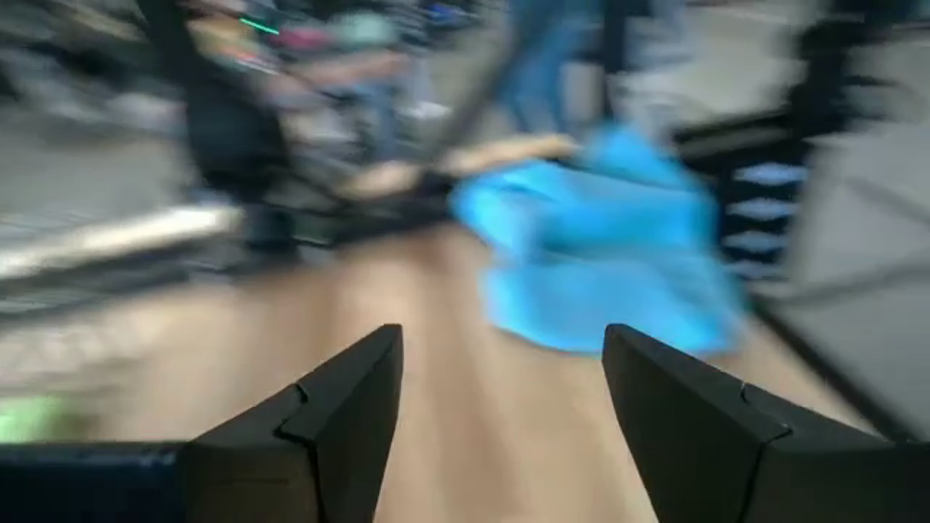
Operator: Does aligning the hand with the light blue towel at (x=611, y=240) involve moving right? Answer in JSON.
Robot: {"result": true}
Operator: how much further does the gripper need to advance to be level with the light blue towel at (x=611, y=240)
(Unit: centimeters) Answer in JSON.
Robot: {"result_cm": 26.6}
